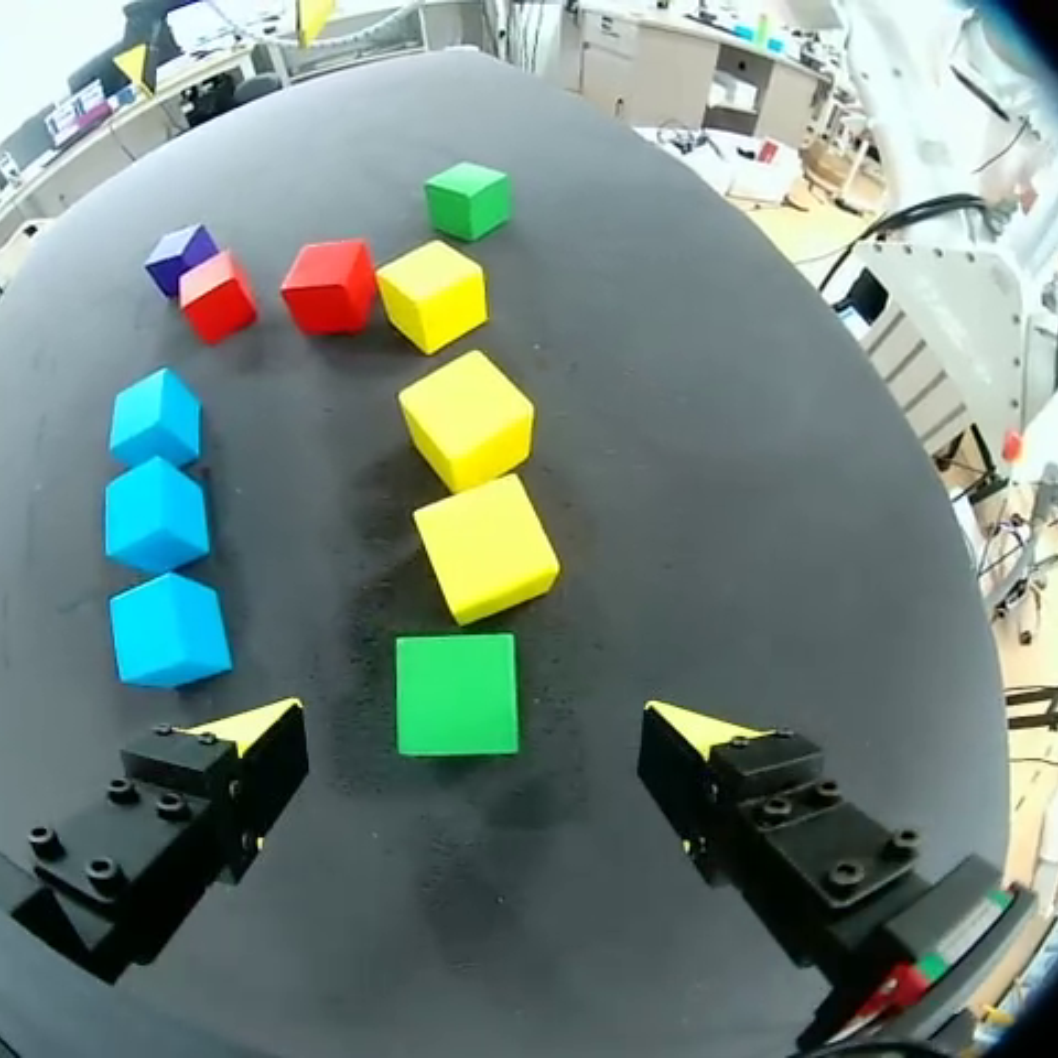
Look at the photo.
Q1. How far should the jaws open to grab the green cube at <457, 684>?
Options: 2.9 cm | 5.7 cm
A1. 2.9 cm

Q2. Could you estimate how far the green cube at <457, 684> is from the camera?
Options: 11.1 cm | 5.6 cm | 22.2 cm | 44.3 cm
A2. 11.1 cm

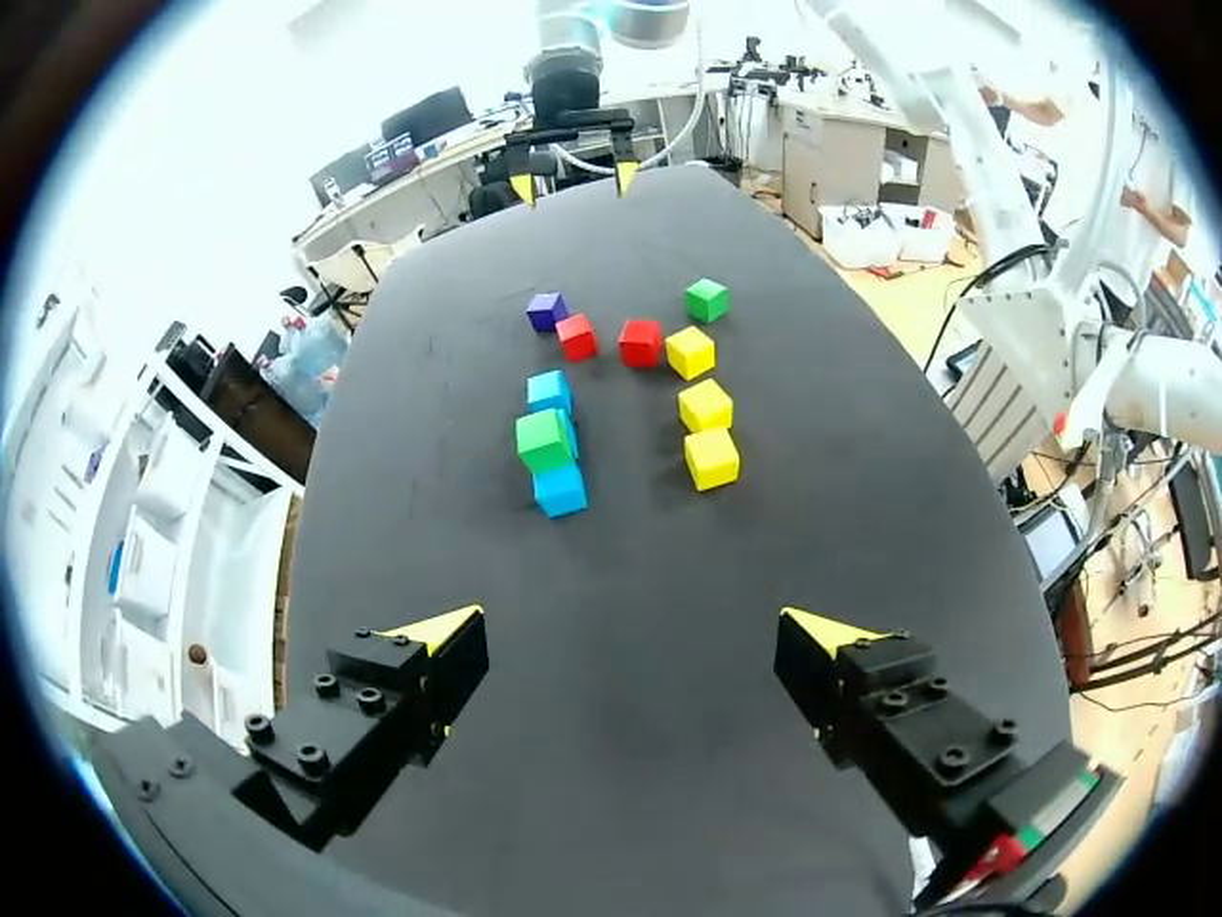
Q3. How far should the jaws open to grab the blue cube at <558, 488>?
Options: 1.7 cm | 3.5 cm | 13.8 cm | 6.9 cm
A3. 3.5 cm

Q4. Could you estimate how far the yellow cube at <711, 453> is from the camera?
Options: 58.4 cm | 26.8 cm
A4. 26.8 cm

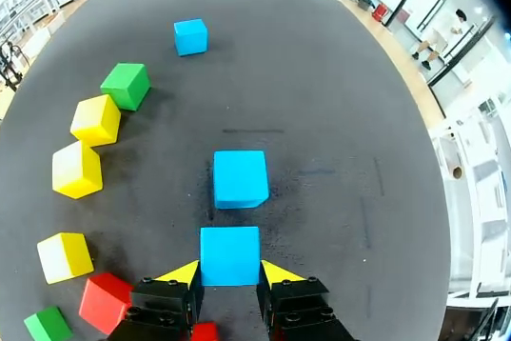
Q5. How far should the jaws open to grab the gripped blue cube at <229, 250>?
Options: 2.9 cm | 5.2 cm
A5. 2.9 cm

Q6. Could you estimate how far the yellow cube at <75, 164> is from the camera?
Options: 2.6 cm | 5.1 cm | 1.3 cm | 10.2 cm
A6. 10.2 cm

